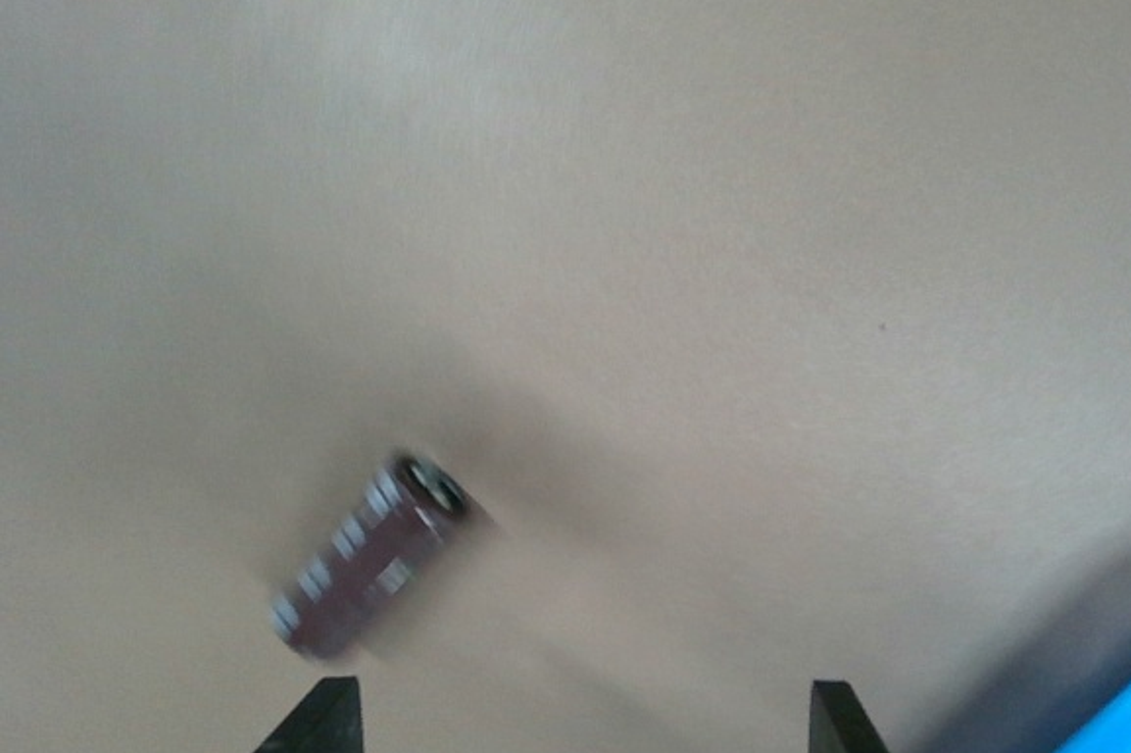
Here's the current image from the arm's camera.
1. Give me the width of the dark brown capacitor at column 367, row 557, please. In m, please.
Approx. 0.026 m
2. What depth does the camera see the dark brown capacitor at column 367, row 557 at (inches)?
Approx. 8.6 in
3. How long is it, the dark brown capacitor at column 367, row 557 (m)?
Approx. 0.067 m
